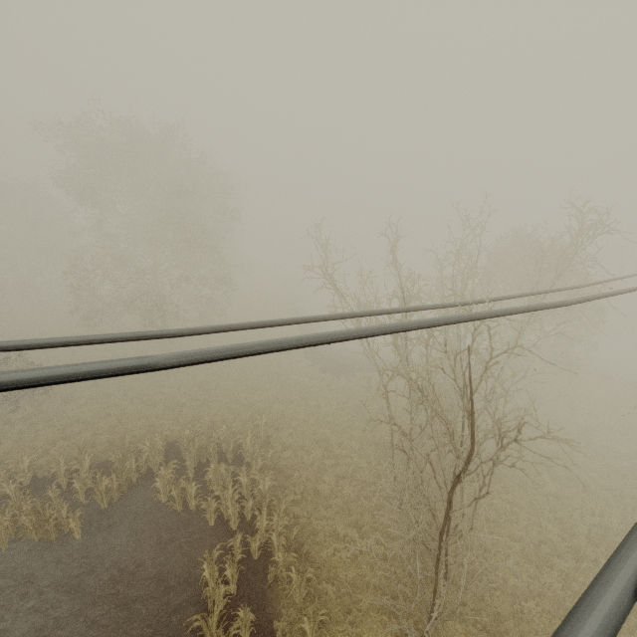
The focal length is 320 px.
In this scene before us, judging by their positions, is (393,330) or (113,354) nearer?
(393,330)

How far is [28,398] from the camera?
19.9 metres

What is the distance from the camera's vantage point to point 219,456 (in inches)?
644

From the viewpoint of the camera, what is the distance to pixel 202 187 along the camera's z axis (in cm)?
2880

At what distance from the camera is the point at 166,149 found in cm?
2430

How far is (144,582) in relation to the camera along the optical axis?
10.7m

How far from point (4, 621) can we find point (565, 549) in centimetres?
1889

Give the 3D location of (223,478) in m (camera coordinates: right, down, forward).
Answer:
(-4.11, 6.91, 13.78)

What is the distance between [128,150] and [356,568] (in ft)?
99.9

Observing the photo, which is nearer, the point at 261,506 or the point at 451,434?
the point at 451,434

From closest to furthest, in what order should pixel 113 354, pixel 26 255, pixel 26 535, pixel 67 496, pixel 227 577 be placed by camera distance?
pixel 227 577, pixel 26 535, pixel 67 496, pixel 113 354, pixel 26 255

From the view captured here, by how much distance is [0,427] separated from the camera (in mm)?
17234

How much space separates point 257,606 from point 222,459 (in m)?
6.96

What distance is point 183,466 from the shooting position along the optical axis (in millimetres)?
15641

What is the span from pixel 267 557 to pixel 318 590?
7.38ft

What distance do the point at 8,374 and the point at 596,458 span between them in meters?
23.3

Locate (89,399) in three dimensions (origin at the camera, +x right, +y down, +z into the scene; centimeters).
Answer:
(-1461, 517, 2028)

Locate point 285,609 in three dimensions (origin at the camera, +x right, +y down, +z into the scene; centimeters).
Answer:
(-106, 925, 1012)

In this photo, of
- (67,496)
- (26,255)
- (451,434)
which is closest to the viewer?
(451,434)

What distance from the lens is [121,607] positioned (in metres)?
10.0

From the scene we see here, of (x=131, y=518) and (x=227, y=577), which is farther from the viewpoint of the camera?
(x=131, y=518)

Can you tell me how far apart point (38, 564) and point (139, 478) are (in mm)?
4151
